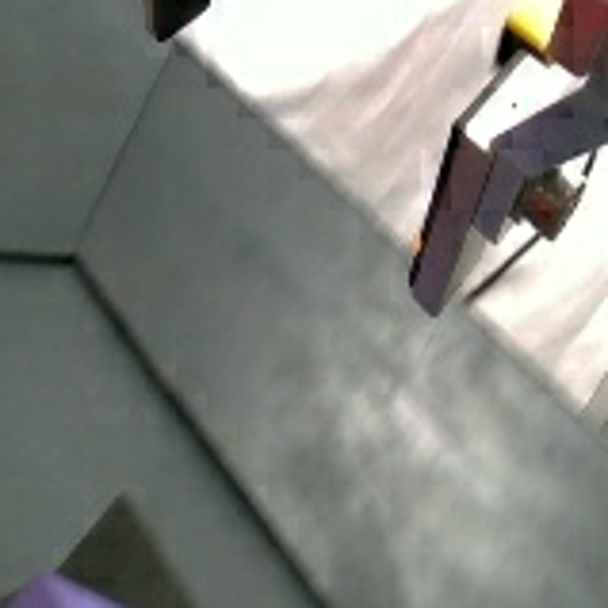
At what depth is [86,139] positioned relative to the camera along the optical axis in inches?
19.51

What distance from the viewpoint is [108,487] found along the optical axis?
0.345m

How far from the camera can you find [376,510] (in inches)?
15.87

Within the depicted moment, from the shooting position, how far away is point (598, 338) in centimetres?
52.5

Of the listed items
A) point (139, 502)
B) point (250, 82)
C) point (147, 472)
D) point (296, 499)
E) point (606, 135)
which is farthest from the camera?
point (250, 82)

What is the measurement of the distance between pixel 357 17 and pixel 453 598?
0.411 metres

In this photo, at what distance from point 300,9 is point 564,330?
0.349m

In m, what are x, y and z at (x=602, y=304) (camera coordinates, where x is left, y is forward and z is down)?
(-0.249, 0.522, -0.001)

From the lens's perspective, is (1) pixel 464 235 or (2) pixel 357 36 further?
(2) pixel 357 36

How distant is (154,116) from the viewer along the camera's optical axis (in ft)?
1.813

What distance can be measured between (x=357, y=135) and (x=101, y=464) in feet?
1.186

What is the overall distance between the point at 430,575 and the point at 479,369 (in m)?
0.122

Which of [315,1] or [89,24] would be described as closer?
[89,24]

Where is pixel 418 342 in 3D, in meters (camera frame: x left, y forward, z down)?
(-0.085, 0.458, 0.021)

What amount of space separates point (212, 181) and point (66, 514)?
0.268 metres

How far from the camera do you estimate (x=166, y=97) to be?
1.852ft

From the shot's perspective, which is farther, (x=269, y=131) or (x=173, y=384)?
(x=269, y=131)

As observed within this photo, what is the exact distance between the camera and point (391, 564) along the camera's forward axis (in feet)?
1.277

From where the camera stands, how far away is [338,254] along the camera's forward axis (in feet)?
1.610

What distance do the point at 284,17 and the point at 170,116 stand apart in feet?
0.536

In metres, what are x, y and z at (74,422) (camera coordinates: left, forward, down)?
(0.141, 0.363, 0.055)

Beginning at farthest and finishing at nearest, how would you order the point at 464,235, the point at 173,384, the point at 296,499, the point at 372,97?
1. the point at 372,97
2. the point at 173,384
3. the point at 296,499
4. the point at 464,235

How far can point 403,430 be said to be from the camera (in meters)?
0.427
